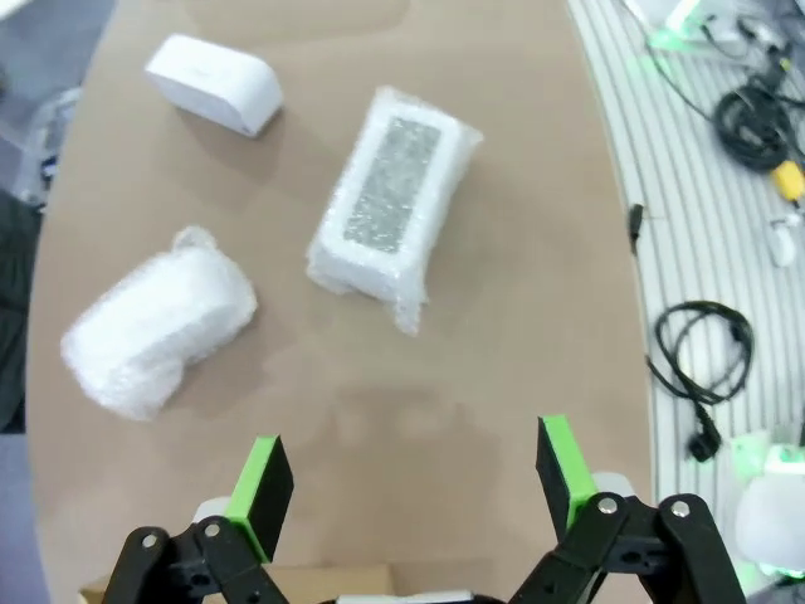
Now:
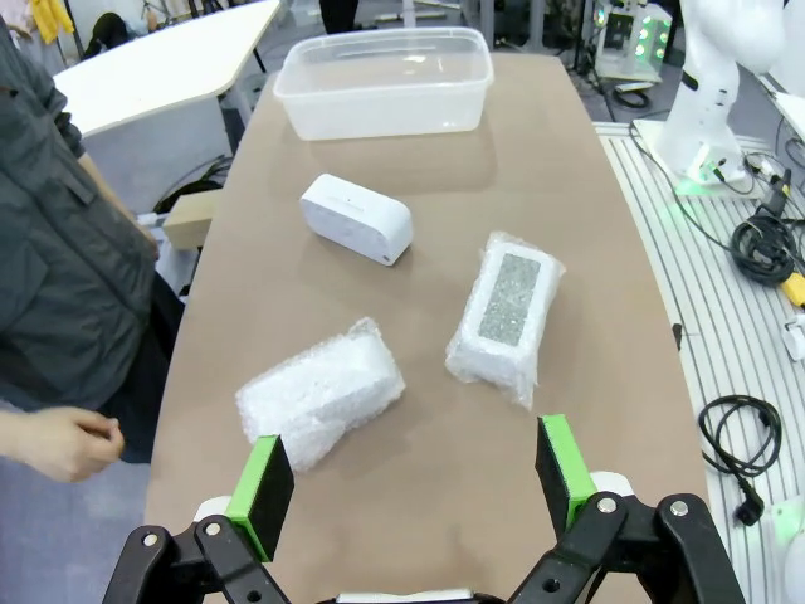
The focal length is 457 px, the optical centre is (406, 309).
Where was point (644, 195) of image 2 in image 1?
[609, 42]
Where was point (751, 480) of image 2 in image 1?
[711, 408]
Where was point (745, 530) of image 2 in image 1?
[697, 465]
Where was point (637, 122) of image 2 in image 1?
out of view
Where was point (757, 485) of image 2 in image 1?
[718, 413]
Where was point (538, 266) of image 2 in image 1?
[438, 135]
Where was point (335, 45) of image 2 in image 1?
out of view
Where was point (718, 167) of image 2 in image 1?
[706, 24]
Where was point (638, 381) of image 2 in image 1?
[573, 295]
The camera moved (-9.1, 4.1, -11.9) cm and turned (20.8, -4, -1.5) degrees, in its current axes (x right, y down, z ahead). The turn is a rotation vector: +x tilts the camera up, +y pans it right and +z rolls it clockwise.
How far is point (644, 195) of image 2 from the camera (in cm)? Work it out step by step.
Match in image 1: (609, 42)
Lens distortion: too large to triangulate
Depth by eye ≈ 77.4 cm
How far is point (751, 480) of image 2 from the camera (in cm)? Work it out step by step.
Match in image 1: (711, 408)
Lens distortion: too large to triangulate
Depth by eye ≈ 48.4 cm
